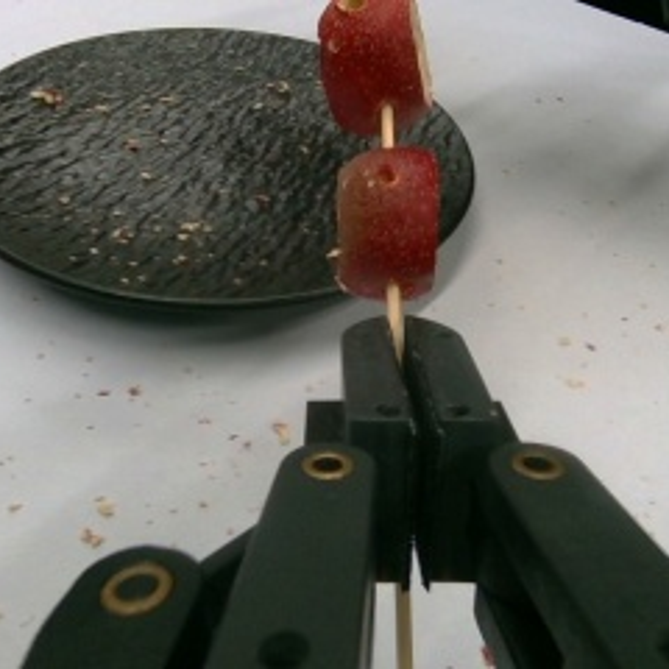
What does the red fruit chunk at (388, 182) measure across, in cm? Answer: Looks like 1.7 centimeters.
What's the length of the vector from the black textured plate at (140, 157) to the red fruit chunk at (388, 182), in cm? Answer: approx 18.3 centimeters
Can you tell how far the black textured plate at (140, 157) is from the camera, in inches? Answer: It's about 9.8 inches away.
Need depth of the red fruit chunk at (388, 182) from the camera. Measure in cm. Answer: The depth is 9.7 centimeters.
